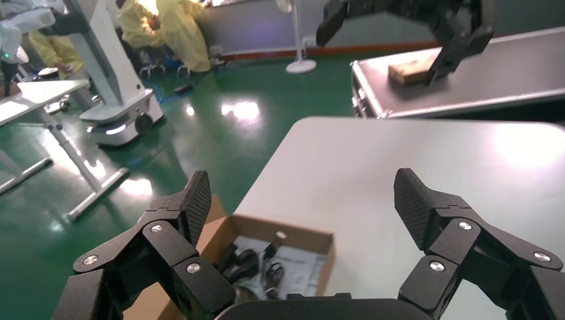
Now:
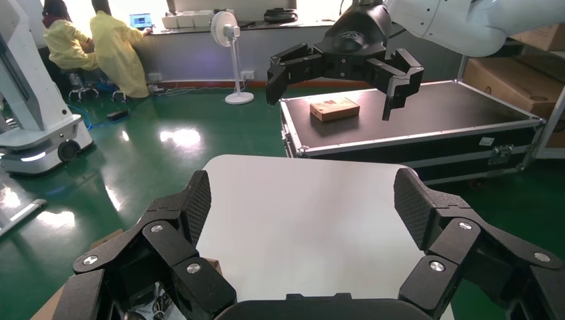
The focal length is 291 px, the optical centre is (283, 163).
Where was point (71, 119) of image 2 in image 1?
[144, 93]
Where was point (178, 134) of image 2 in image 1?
[238, 107]
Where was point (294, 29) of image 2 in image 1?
out of view
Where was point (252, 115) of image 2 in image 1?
[315, 84]
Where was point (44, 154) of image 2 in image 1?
[124, 127]
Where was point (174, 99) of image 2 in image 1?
[235, 71]
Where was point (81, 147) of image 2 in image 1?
[154, 120]
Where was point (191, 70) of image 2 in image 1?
[251, 41]
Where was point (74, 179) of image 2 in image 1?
[149, 150]
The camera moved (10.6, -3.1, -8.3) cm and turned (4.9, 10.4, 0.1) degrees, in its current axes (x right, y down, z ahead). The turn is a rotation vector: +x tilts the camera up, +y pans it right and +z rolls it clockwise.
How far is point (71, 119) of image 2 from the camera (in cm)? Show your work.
In image 1: (144, 93)
Lens distortion: small
Corrected for the turn = (144, 93) rotated by (-4.9, -10.4, -0.1) degrees = (75, 113)
Parallax in y = 113 − 119 = -6 px, too small to triangulate
Depth ≈ 236.4 cm
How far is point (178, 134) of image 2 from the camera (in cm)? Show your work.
In image 1: (238, 107)
Lens distortion: small
Corrected for the turn = (238, 107) rotated by (-4.9, -10.4, -0.1) degrees = (183, 131)
Parallax in x = 183 − 178 = 5 px, too small to triangulate
Depth ≈ 273.9 cm
